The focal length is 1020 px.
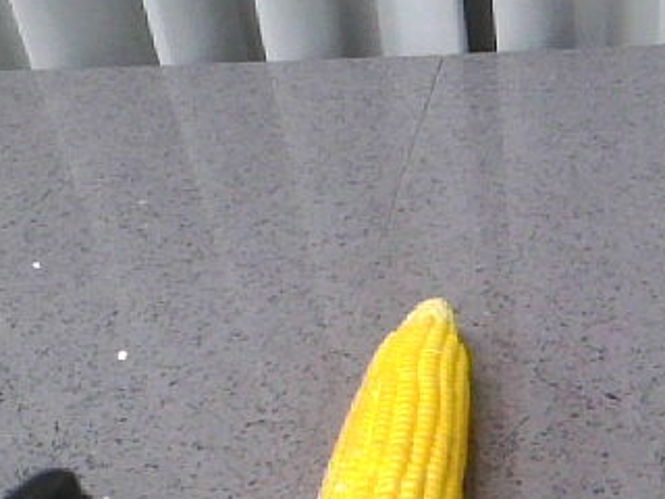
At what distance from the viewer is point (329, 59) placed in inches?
31.14

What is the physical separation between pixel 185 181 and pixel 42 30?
0.256m

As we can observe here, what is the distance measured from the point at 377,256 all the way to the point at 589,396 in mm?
153

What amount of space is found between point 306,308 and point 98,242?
151mm

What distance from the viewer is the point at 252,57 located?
81.9 centimetres

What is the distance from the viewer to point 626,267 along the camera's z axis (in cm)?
49.5

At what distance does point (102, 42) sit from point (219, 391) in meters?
0.450

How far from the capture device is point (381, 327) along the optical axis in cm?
48.7

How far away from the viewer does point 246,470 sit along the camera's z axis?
0.423 m

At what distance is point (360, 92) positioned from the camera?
2.330ft

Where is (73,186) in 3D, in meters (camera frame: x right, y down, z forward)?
(-0.161, -0.040, 0.656)

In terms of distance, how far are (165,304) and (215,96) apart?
250 mm

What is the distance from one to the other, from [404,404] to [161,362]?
0.158 metres

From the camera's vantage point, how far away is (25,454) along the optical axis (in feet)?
1.481

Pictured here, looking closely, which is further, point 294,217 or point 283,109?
point 283,109

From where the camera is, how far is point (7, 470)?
444mm

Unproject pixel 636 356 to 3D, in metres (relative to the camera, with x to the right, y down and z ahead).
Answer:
(0.134, 0.047, 0.441)

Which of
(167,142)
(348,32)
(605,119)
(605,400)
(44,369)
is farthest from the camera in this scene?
(348,32)

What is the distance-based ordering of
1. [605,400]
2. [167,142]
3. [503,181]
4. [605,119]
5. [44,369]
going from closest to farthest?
1. [605,400]
2. [44,369]
3. [503,181]
4. [605,119]
5. [167,142]

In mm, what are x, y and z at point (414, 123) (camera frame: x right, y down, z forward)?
(53, -81, 659)

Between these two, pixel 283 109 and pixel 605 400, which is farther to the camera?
pixel 283 109

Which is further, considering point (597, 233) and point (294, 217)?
point (294, 217)

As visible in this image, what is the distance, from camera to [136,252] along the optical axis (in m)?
0.578
